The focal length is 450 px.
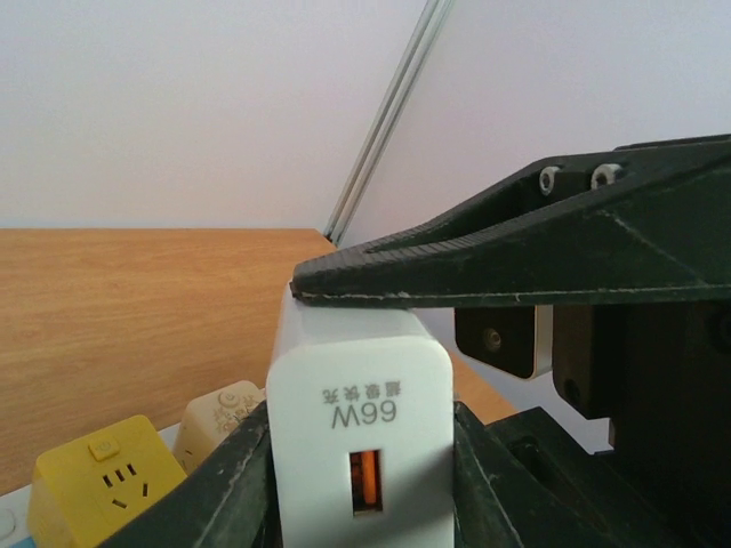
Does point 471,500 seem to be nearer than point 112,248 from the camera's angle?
Yes

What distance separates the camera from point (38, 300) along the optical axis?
428 mm

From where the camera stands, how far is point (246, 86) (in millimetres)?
585

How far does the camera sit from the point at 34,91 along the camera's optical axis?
437mm

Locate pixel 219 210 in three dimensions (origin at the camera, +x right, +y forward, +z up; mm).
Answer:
(-217, 683, 92)

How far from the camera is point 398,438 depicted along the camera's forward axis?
73 millimetres

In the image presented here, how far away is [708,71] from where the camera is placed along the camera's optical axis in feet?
1.675

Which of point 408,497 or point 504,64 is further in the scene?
point 504,64

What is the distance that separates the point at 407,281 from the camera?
0.262 feet

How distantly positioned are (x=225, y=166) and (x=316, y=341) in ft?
2.046

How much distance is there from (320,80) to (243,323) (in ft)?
1.233

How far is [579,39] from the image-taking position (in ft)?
1.947

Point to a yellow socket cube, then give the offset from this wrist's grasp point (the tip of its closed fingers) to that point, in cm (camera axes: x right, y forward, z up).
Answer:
(103,468), offset (-13.8, 14.1, -7.2)

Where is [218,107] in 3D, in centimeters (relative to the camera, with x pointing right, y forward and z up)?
(-18.6, 57.7, 21.1)

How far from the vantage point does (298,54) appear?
1.995 ft

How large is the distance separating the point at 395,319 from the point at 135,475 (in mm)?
231

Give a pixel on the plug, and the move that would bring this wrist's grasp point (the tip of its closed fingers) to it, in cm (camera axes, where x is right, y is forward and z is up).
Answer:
[356, 400], offset (-0.1, -2.5, 1.3)

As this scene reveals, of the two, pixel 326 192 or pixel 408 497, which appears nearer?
pixel 408 497

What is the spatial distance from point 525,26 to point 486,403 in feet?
1.757
